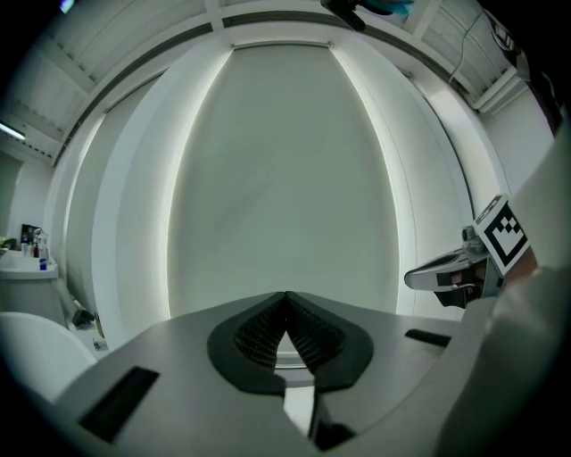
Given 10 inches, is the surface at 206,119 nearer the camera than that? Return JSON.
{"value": false}
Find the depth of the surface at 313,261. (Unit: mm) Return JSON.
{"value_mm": 367}
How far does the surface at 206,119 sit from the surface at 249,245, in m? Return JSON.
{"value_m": 0.545}
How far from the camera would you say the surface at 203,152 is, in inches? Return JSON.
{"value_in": 15.7}
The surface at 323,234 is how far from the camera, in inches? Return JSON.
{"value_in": 14.8}
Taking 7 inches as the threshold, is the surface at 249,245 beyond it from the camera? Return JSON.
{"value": true}
